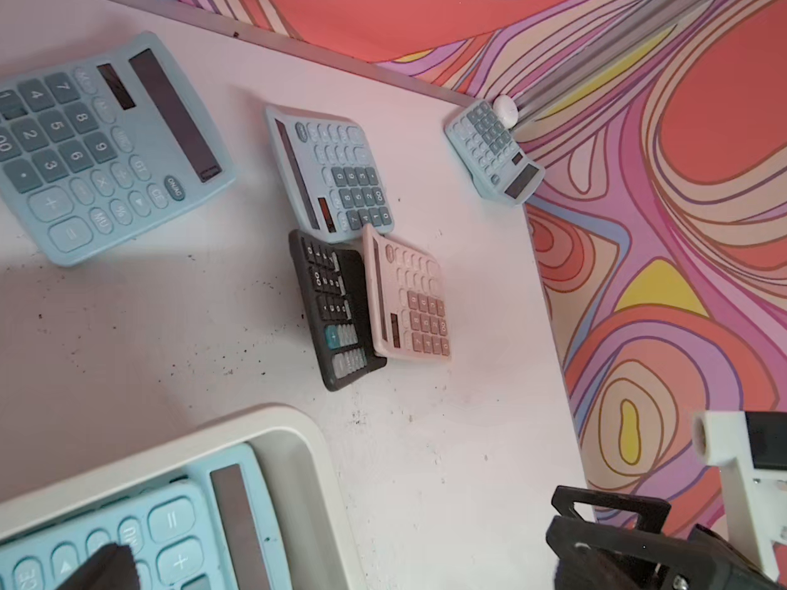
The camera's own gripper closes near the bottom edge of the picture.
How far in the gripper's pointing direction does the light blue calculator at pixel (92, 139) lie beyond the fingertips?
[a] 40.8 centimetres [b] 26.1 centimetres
[b]

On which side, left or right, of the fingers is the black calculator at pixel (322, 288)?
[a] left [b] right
[a]

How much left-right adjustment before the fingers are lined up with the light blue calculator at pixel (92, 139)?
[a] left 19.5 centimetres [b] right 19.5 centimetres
[a]

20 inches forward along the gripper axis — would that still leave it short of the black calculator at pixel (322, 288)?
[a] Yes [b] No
[b]

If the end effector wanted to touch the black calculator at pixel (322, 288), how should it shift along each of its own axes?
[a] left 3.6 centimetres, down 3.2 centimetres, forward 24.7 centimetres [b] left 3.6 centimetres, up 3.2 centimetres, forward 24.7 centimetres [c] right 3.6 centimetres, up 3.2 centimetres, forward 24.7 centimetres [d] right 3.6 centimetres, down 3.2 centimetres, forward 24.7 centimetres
[a]

